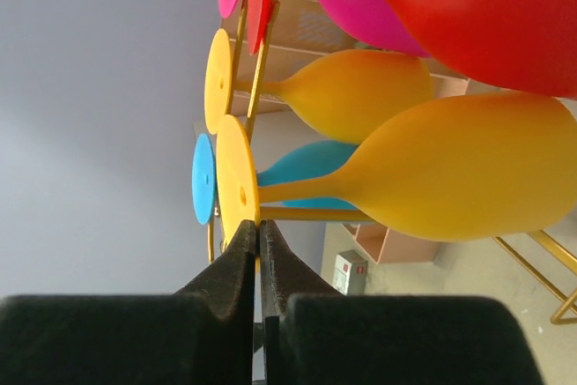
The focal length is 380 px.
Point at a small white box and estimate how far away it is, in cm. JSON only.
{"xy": [350, 270], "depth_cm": 67.2}
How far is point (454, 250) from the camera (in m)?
0.49
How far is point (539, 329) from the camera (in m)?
0.38
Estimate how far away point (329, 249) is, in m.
0.82
